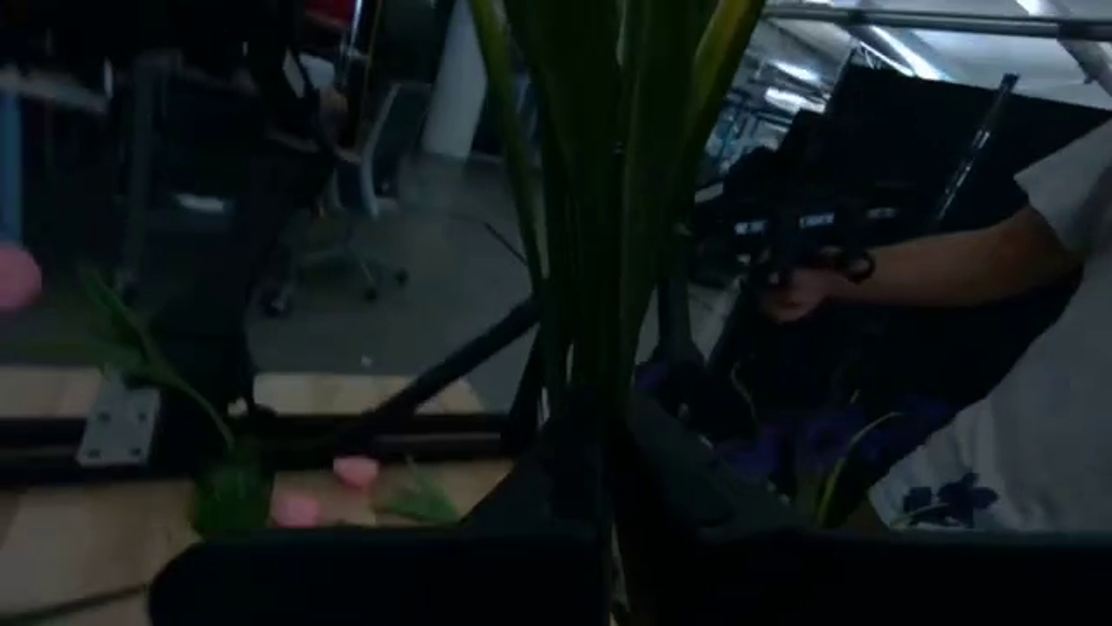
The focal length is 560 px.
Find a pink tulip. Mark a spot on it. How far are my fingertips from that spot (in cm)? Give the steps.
Where the fingertips would meet: pixel (611, 416), depth ≈ 11.0 cm
Pink tulip: pixel (353, 468), depth ≈ 59.1 cm
Forward = object depth - fingertip depth = 59.1 - 11.0 = 48.1 cm
Right of the fingertips ≈ -22.7 cm
Down from the fingertips ≈ 14.0 cm
Straight-line distance = √(forward² + right² + down²) = √(48.1² + (-22.7)² + 14.0²) = 55.0 cm
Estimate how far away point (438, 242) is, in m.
4.275
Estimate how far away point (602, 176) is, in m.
0.083
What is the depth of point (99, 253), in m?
2.539
